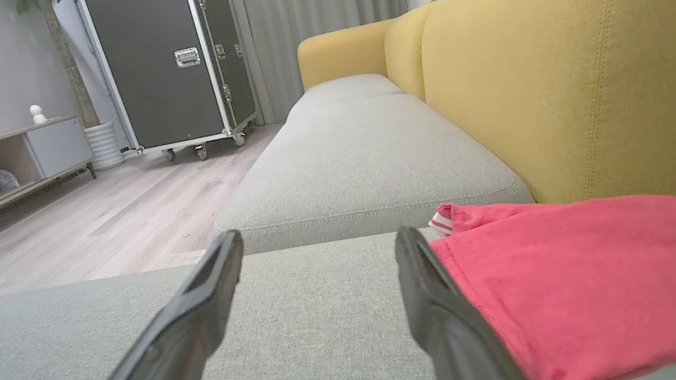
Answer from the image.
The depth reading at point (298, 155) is 3 ft.
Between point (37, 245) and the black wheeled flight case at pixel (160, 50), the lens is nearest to point (37, 245).
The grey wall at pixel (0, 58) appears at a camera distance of 8 ft.
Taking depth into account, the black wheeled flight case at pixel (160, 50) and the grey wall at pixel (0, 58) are 4 ft apart.
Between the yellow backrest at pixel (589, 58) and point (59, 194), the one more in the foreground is the yellow backrest at pixel (589, 58).
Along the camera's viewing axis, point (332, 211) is 2 ft out.
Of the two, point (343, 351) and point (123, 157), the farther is point (123, 157).
